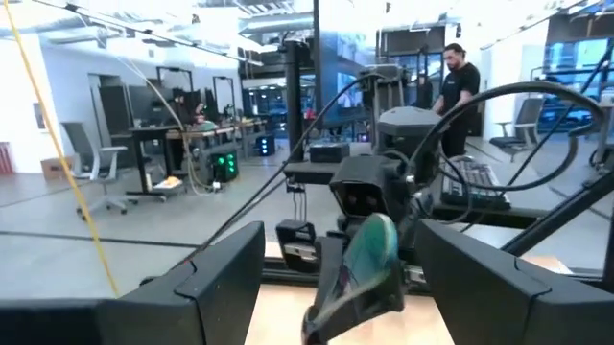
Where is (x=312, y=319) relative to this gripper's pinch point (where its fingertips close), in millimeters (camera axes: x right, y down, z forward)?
(-8, 80, 102)

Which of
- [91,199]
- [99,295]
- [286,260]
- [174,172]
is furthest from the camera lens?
[174,172]

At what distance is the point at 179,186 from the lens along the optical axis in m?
4.108

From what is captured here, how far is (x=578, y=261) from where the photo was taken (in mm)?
2208

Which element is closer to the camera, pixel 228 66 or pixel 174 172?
pixel 174 172

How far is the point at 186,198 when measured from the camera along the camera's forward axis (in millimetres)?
4037

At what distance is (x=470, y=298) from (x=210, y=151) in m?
4.886

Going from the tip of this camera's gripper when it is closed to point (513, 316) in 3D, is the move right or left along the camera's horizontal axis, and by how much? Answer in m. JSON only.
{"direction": "right", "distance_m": 0.031}

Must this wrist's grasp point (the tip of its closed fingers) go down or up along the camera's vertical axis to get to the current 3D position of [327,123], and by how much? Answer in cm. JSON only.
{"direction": "up", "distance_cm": 17.3}

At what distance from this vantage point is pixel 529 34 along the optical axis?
485.4 cm

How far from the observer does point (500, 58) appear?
16.385ft

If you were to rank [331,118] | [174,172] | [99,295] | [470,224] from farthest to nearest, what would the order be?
[174,172], [99,295], [331,118], [470,224]

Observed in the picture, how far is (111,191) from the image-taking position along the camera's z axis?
12.893ft

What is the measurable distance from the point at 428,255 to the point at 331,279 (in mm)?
154

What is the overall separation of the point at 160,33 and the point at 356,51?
208.41 inches

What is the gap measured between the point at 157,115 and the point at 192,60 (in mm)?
1691

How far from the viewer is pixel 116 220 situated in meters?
3.382

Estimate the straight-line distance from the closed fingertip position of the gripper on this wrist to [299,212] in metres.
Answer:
1.107

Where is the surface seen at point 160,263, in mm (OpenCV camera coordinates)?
(-1189, 702, 2462)

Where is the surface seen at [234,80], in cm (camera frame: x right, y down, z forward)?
(-134.0, -170.2, 552.8)

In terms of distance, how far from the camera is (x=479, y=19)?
4.899 metres

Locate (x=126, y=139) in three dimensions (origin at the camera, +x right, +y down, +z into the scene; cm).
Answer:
(-229.1, -44.8, 384.7)

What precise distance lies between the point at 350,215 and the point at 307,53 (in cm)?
83.1

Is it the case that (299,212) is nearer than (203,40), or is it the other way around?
(299,212)

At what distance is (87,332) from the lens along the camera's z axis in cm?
3.6

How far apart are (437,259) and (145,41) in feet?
20.547

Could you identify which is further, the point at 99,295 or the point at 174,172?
the point at 174,172
